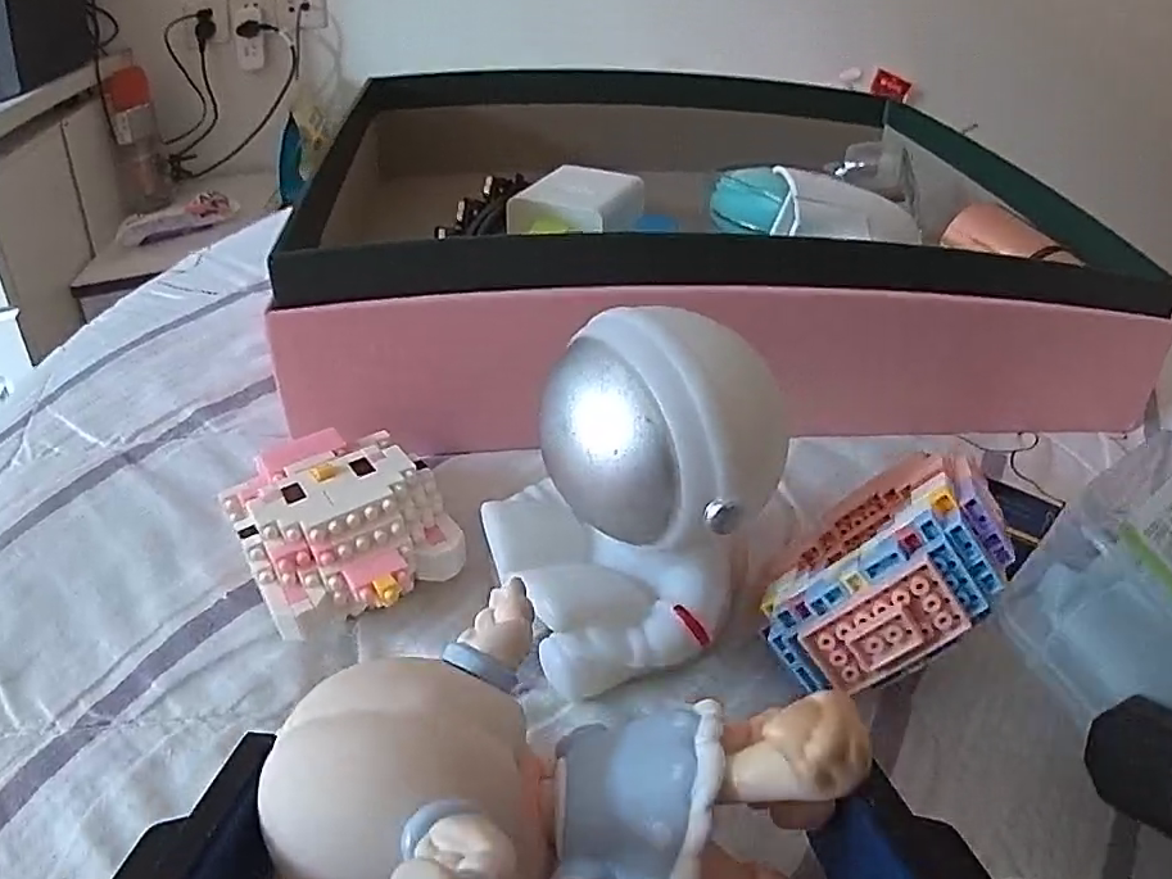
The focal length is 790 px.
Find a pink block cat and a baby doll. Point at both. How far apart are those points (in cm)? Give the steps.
Pink block cat: at (335, 525), depth ≈ 14.9 cm
Baby doll: at (433, 794), depth ≈ 8.4 cm
Gap in the image plane ≈ 4.1 cm
Depth gap = 14.9 − 8.4 = 6.5 cm
Total distance = √(gap in the image plane² + depth gap²) = √(4.1² + 6.5²) = 7.7 cm
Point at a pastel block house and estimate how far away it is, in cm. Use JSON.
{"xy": [881, 574], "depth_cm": 12.1}
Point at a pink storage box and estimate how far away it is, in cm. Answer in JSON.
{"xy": [915, 368], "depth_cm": 20.0}
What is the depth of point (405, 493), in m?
0.16
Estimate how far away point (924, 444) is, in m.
0.21
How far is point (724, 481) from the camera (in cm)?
11.7
